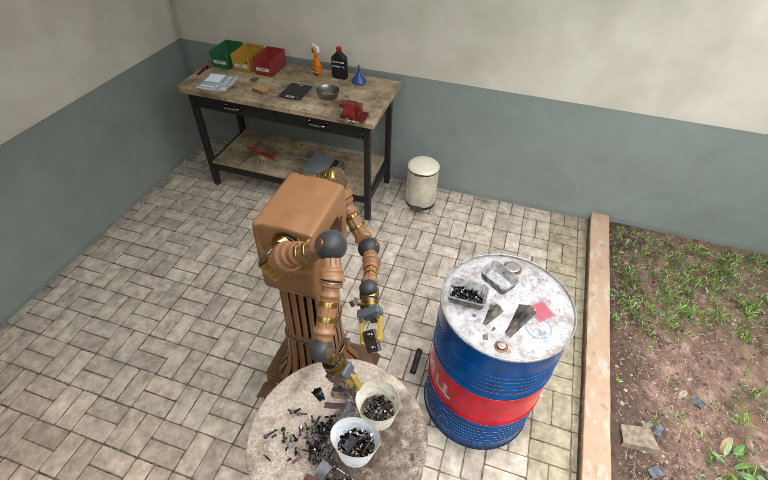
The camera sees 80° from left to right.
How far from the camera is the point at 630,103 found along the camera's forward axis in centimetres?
301.5

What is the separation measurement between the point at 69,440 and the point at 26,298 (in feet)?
3.720

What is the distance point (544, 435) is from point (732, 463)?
3.067ft

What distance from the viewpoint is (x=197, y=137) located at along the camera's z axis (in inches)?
167.87

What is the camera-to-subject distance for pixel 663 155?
317.2 cm

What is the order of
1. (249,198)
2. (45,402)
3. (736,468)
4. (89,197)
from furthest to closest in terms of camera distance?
(249,198)
(89,197)
(45,402)
(736,468)

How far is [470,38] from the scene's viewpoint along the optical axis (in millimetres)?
3054

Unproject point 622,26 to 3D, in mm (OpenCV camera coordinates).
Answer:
(1421, -1272, 2738)

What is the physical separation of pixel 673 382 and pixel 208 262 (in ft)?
10.096

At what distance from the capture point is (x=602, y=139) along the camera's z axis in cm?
323.0

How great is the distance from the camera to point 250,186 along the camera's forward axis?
3.921 metres

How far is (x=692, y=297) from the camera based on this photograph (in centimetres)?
312.1

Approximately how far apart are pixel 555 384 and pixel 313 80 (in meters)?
2.622

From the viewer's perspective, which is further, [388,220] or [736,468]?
[388,220]

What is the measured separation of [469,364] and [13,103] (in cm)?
289.5

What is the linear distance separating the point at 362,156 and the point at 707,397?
112.23 inches

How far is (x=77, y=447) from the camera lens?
2.363 meters

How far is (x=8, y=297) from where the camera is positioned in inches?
113.13

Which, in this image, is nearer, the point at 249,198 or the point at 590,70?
the point at 590,70

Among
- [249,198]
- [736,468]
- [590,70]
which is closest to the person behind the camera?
[736,468]

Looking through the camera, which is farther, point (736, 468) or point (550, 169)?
point (550, 169)

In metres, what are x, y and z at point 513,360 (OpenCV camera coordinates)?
(0.502, 0.467, 1.781)

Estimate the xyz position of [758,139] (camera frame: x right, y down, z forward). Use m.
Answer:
(2.377, -0.638, 2.917)
